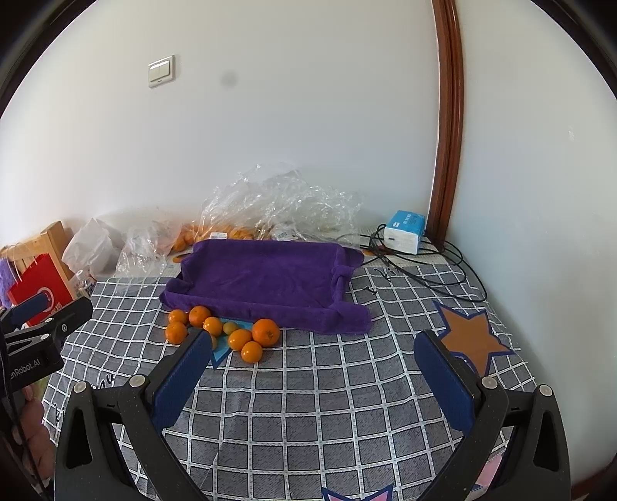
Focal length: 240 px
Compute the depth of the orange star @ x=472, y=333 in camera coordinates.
around 33.3 centimeters

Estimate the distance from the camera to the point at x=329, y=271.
around 48.8 centimeters

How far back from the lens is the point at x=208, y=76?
around 43.2 centimeters

